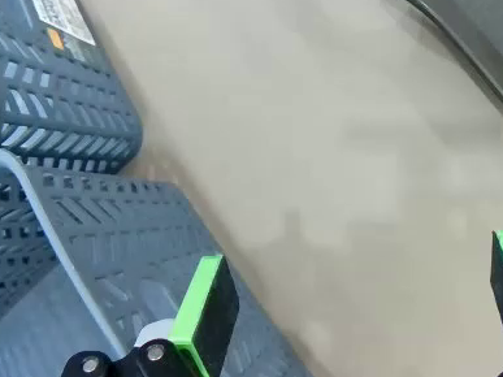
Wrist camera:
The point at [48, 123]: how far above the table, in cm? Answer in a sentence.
It's 9.2 centimeters up.
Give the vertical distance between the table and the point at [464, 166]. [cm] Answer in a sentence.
It's 0.0 centimeters up.
